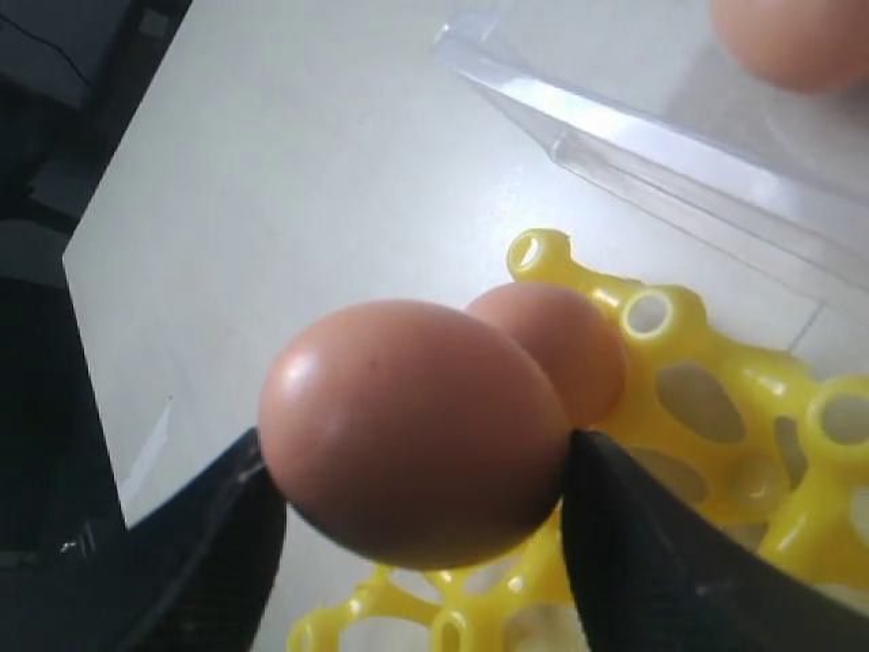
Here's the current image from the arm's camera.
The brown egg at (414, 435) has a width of 4.6 cm.
